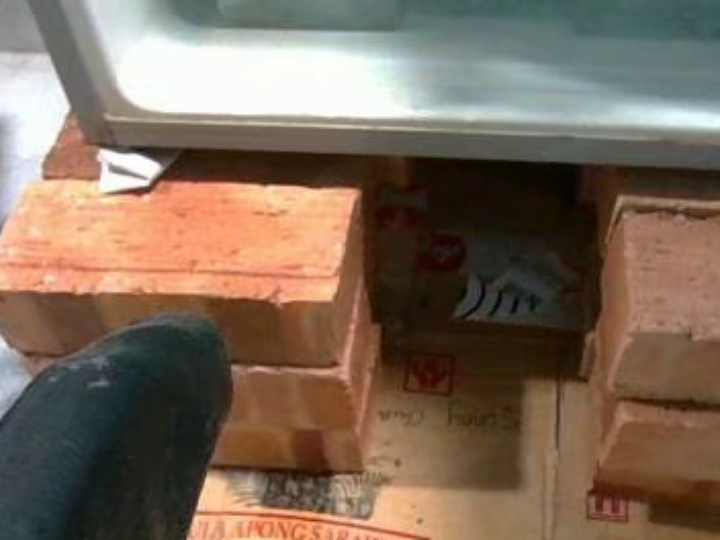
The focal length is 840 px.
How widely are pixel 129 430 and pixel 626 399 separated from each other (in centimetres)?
43.3

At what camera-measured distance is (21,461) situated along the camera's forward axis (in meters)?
0.066

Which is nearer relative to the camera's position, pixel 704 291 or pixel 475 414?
pixel 704 291

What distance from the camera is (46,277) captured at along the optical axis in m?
0.478

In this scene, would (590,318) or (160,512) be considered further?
(590,318)

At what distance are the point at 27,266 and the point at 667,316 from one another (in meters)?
0.352

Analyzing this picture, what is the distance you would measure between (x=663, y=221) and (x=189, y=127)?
278mm

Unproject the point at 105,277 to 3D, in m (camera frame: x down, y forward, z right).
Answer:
(0.004, 0.473, -0.139)

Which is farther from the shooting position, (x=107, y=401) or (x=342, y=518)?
(x=342, y=518)

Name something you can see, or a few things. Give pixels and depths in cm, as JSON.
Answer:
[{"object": "bricks", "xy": [170, 258], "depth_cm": 47.7}]

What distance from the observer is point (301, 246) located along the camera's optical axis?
477 mm

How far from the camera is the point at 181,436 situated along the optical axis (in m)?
0.087

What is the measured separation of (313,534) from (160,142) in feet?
0.906

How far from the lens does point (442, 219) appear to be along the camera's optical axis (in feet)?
2.452

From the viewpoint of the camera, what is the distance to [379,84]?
487mm

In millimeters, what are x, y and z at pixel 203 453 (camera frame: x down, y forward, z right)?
(21, 97, -18)

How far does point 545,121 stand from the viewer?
45.8cm

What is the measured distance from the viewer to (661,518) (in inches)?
21.62
